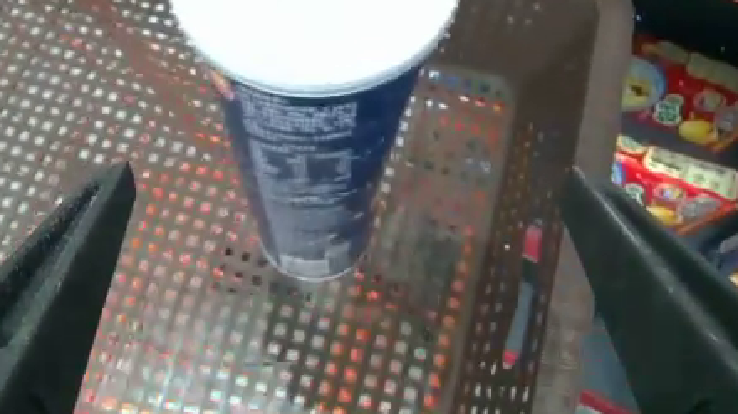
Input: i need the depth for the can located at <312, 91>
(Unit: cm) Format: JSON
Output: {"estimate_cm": 12.6}
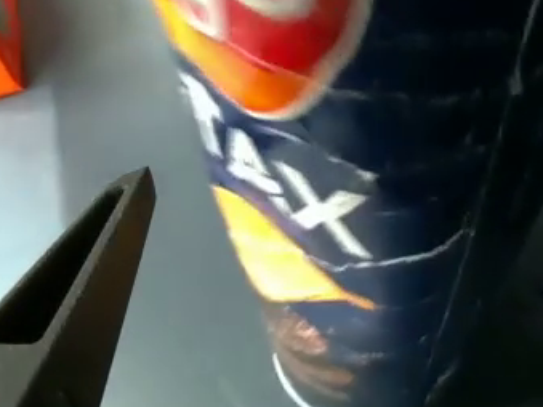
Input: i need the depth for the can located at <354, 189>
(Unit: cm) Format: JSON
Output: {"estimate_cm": 7.8}
